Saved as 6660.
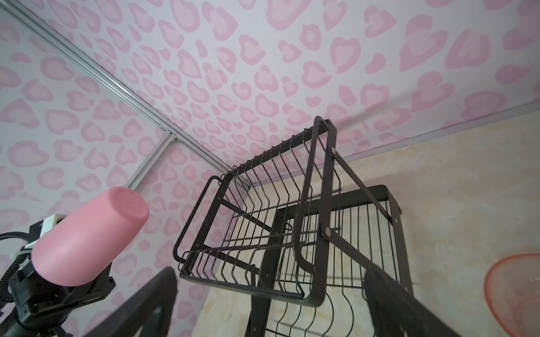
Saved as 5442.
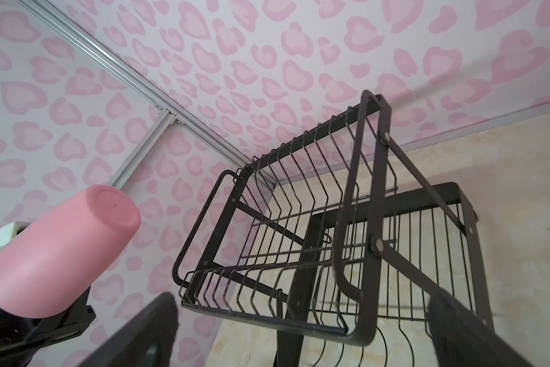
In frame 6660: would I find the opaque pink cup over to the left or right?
Left
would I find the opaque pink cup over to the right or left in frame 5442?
Left
